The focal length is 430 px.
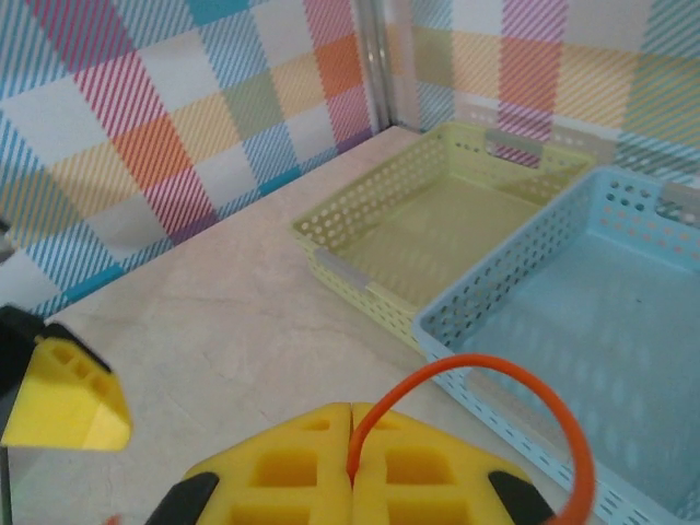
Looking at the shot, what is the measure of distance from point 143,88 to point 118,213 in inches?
7.37

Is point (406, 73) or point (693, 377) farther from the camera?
point (406, 73)

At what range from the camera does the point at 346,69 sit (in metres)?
0.761

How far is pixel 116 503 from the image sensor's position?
1.231 ft

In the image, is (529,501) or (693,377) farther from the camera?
(693,377)

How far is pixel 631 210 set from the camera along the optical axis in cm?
44.0

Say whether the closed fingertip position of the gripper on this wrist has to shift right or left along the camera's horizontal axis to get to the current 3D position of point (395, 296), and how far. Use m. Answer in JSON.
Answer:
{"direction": "right", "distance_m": 0.043}

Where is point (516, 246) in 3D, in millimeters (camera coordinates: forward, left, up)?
(404, -162, 16)

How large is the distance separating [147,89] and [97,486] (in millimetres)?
489

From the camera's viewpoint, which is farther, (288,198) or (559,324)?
(288,198)

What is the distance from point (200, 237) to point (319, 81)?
338 millimetres

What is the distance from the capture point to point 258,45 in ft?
2.131

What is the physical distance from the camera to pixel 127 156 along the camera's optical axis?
0.612 meters

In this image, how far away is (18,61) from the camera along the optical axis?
1.626 ft

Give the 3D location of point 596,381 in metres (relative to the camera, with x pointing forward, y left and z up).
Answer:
(0.365, -0.215, -0.100)

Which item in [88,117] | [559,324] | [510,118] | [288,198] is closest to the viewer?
[559,324]

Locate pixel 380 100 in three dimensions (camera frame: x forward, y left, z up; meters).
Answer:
(0.817, -0.067, 0.312)

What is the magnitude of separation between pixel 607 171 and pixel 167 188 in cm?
59.4

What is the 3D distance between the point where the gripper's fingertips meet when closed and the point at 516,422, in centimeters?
22.7

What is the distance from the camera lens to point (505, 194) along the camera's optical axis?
574mm

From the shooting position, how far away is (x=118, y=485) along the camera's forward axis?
0.388 m

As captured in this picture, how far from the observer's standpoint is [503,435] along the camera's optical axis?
34.0 centimetres

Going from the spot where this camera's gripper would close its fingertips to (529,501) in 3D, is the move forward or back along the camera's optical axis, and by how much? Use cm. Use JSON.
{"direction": "back", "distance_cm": 3.7}

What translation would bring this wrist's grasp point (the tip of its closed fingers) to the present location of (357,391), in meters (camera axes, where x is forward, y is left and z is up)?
(0.316, -0.010, -0.086)

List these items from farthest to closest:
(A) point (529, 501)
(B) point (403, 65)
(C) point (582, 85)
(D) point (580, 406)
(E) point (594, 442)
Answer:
1. (B) point (403, 65)
2. (C) point (582, 85)
3. (D) point (580, 406)
4. (E) point (594, 442)
5. (A) point (529, 501)

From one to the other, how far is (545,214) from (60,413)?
0.409m

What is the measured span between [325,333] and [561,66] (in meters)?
0.430
